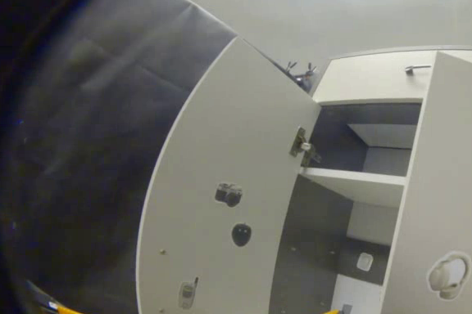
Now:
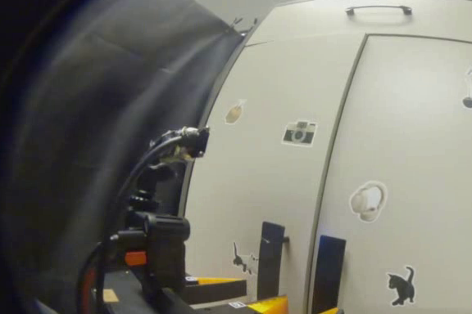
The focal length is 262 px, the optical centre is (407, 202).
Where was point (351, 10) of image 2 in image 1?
[410, 70]
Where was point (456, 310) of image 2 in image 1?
out of view
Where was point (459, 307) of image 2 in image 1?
out of view
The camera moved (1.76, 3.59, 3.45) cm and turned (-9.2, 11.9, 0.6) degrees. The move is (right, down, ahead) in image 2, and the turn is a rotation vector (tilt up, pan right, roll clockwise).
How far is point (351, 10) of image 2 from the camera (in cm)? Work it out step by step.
Match in image 1: (410, 70)
Lens distortion: too large to triangulate
Depth ≈ 33.4 cm
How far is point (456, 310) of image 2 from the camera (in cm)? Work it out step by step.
Match in image 1: out of view, so can't triangulate
Depth ≈ 29.5 cm
